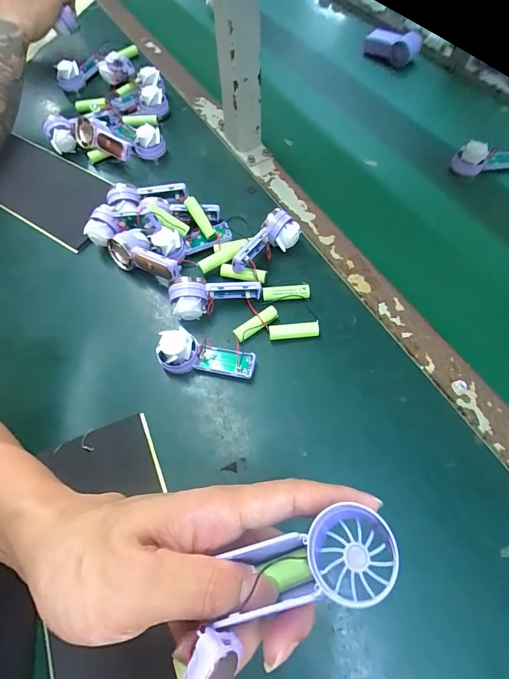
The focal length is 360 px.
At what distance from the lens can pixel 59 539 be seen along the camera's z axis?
0.571 ft

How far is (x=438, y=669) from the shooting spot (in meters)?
0.252

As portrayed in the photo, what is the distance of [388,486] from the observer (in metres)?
0.305

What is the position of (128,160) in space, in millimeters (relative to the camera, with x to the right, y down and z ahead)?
(-176, -251, 500)

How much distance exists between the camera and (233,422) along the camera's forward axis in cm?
33.3

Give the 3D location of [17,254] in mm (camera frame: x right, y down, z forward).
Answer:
(-297, -107, 455)

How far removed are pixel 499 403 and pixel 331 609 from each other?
0.225m

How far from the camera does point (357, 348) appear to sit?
35.7 cm

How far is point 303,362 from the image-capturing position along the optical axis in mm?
357

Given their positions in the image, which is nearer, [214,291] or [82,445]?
[82,445]

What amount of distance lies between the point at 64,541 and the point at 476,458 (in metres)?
0.308

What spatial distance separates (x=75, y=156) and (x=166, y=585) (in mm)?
576

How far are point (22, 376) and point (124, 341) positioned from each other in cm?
10.1

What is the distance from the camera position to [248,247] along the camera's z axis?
37.6cm

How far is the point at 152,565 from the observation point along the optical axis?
0.156 m

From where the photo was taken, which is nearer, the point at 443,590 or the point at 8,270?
the point at 443,590

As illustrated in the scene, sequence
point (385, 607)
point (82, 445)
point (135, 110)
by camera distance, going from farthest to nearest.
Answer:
point (135, 110)
point (82, 445)
point (385, 607)

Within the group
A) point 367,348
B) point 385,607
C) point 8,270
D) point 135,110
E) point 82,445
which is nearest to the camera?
point 385,607

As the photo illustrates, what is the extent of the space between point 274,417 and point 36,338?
26.0 cm

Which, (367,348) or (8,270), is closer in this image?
(367,348)

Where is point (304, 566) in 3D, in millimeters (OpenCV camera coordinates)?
(25, 111, 181)

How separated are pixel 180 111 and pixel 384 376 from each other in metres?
0.521

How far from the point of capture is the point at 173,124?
0.560m
